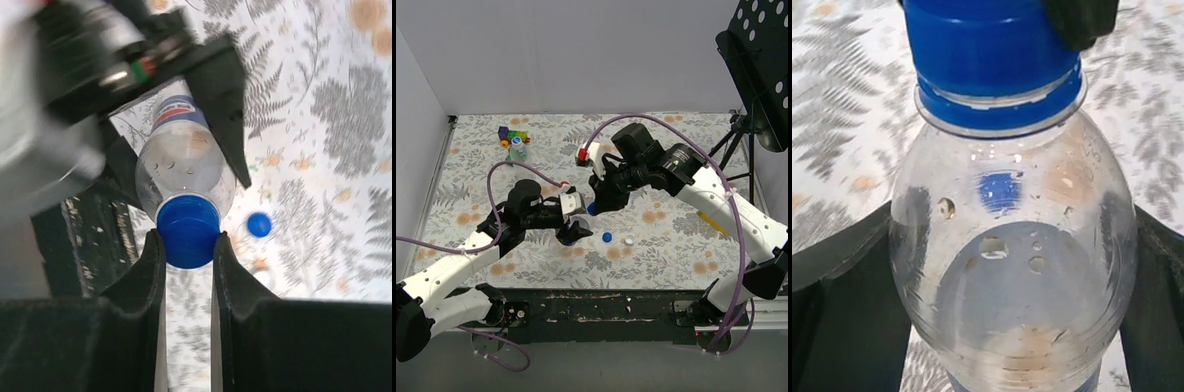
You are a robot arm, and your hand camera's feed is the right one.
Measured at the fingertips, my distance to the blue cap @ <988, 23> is 9 centimeters.
